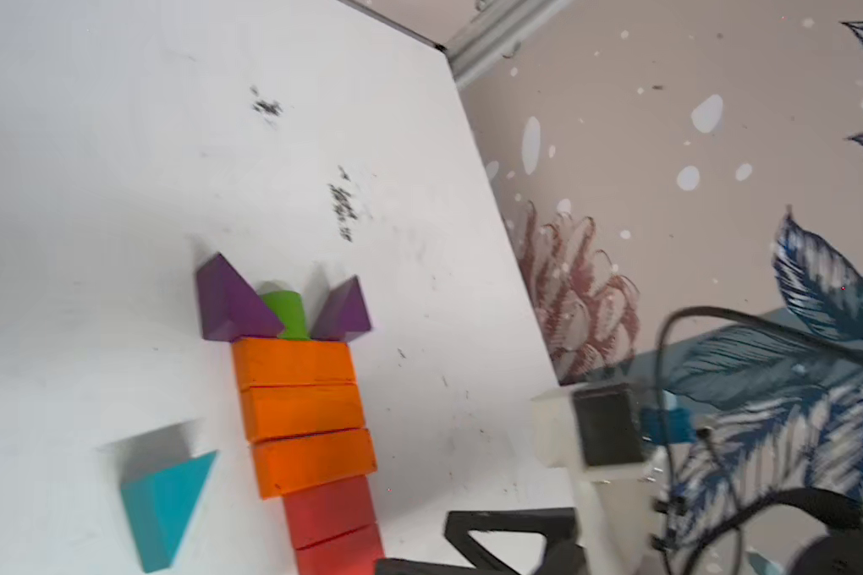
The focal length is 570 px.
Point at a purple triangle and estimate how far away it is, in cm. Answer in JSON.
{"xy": [238, 316], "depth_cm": 32.8}
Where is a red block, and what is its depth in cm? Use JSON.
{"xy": [339, 563], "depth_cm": 34.5}
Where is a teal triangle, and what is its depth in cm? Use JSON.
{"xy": [164, 496], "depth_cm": 26.3}
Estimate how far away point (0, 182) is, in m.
0.280
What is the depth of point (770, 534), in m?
0.603
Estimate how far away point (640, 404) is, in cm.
23.9
